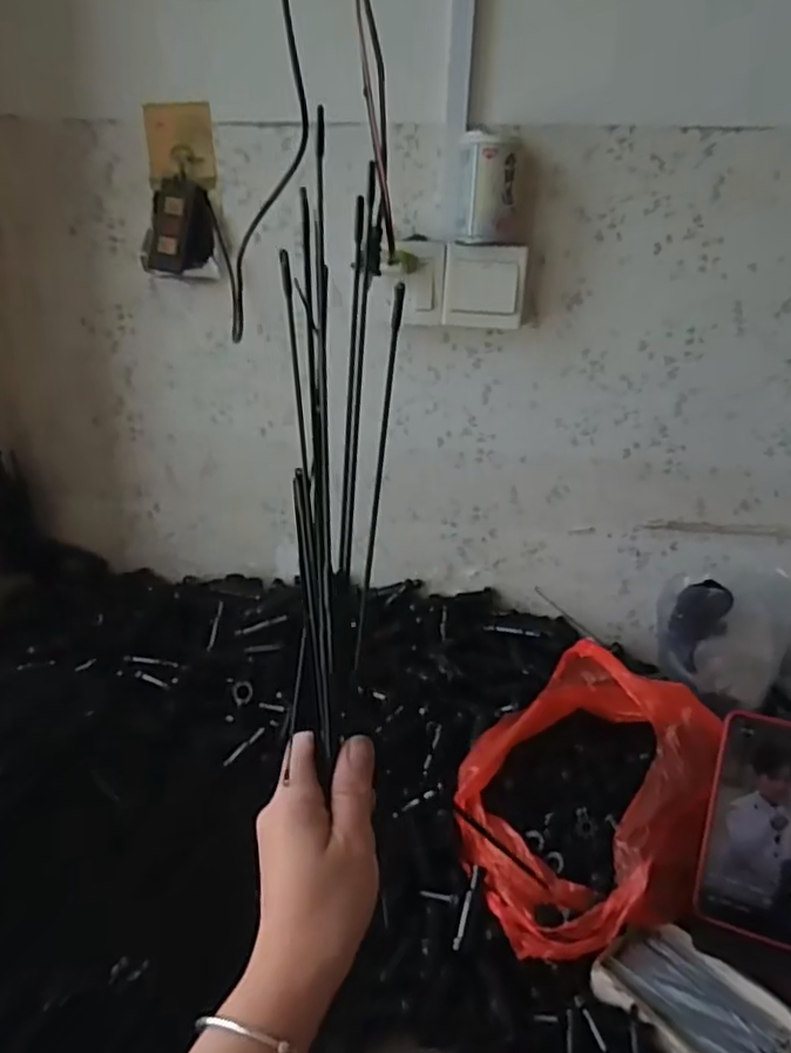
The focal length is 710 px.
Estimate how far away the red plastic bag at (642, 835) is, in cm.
63.7
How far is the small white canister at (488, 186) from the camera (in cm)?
73.9
